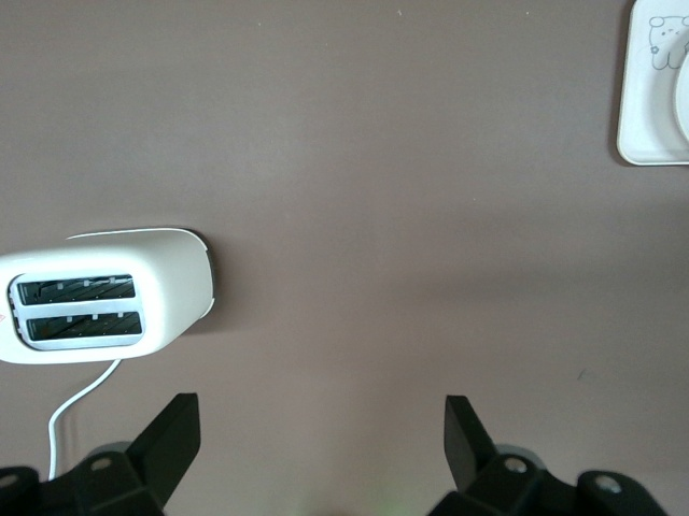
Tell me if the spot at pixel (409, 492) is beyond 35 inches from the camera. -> no
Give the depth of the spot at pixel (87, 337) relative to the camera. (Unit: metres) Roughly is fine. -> 0.47
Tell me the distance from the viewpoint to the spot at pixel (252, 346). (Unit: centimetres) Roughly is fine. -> 62
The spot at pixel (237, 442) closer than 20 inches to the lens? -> no
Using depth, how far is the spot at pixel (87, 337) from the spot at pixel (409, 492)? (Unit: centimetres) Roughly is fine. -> 52
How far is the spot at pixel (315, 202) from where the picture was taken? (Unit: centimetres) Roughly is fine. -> 58
